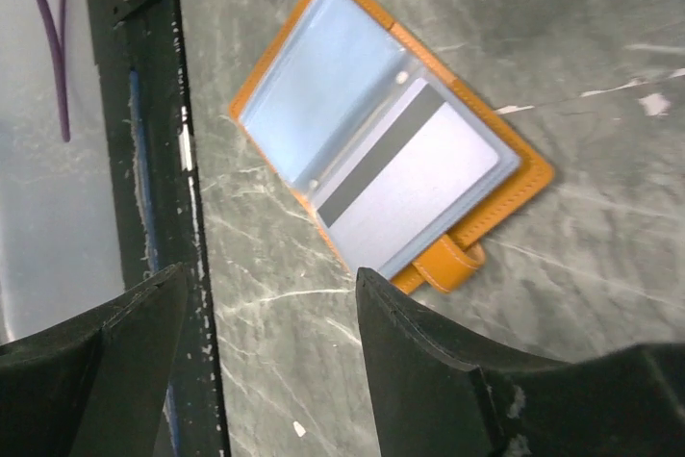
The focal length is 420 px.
gripper lateral delta to the card holder at 405,167	Right 6.1 cm
the card holder at 405,167 distance along gripper axis	6.1 cm
